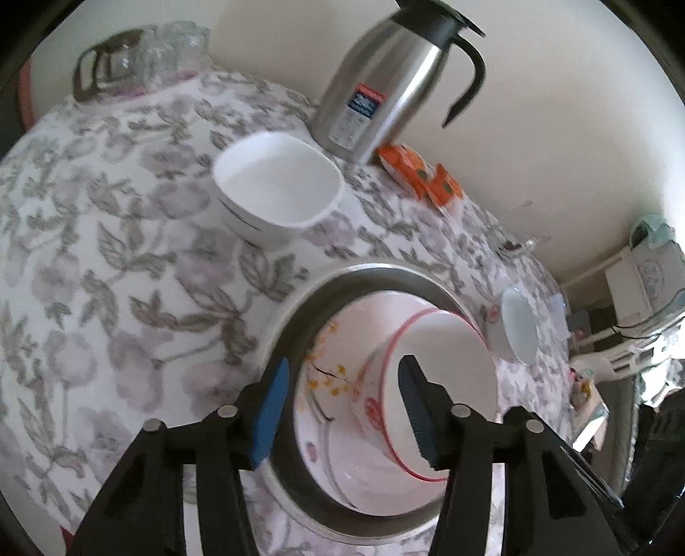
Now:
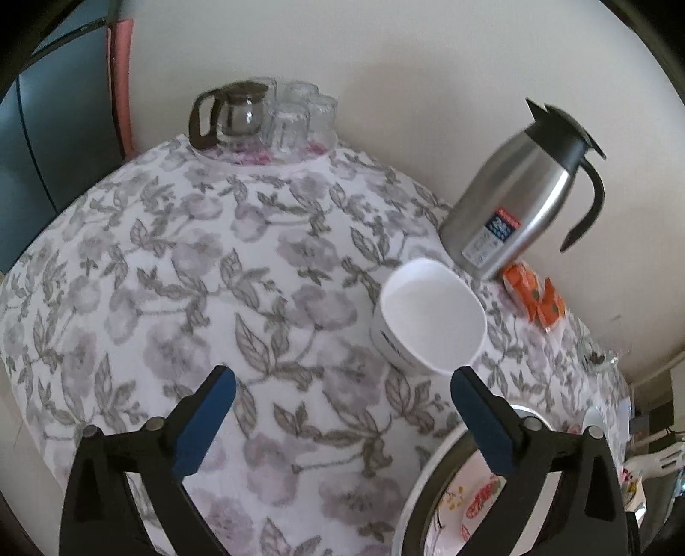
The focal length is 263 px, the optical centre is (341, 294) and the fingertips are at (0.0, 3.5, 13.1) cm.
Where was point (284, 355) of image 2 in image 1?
[138, 249]
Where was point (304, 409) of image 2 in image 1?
[158, 297]
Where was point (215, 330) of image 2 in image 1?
[83, 243]
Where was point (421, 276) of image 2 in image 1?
[269, 152]
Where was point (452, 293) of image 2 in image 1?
[303, 161]
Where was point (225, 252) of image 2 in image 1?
[94, 176]
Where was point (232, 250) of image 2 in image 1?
[100, 173]
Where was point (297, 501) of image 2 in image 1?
[165, 402]
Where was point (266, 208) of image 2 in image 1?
[134, 132]
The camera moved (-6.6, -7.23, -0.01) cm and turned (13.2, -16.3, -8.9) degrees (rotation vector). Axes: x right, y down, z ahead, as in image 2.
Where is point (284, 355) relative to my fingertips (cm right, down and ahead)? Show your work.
Match in image 1: (138, 249)
Lens distortion: too large to triangulate
Estimated depth ≈ 23.3 cm
Right of the camera ≈ -5.3 cm
Down from the camera ≈ 5.6 cm
Offset = (right, down, depth) - fingertips = (-5.3, 5.6, 23.3) - (0.0, 3.5, 13.1) = (-5.3, 2.1, 10.2) cm
Would the fingertips close on that exact spot? no
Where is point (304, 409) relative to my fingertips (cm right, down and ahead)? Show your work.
Match in image 1: (158, 297)
Lens distortion: too large to triangulate
Estimated depth ≈ 21.3 cm
Right of the camera ≈ -3.2 cm
Down from the camera ≈ 10.1 cm
Offset = (right, down, depth) - fingertips = (-3.2, 10.1, 21.3) - (0.0, 3.5, 13.1) = (-3.2, 6.6, 8.2) cm
Would the fingertips close on that exact spot? no
